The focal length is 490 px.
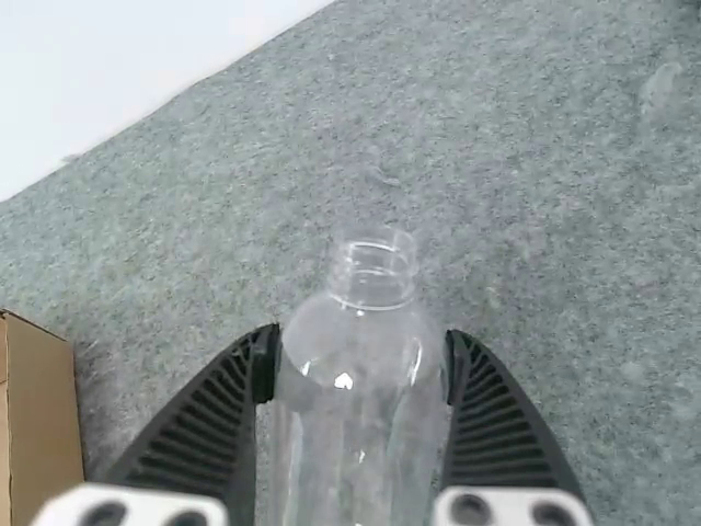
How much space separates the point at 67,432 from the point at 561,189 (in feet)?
0.980

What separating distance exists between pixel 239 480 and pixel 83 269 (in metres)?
0.321

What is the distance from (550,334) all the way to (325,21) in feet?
1.081

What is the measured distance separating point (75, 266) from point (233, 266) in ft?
0.435

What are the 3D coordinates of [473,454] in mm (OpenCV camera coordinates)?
(21, 35, 90)

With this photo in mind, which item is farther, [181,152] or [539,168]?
[181,152]

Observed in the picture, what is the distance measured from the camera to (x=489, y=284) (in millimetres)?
257

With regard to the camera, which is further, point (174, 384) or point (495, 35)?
point (495, 35)

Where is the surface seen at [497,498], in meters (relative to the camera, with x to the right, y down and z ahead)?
(0.021, 0.036, 0.075)

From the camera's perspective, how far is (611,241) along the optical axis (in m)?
0.249

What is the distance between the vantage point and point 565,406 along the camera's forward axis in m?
0.217

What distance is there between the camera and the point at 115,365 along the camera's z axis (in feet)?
0.986

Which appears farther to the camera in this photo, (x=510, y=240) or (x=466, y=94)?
(x=466, y=94)

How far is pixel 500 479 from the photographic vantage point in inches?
3.28

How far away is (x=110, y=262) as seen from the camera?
0.349 metres

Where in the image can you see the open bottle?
[356,367]

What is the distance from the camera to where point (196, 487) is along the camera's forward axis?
0.268 feet

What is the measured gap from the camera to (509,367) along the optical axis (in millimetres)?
232
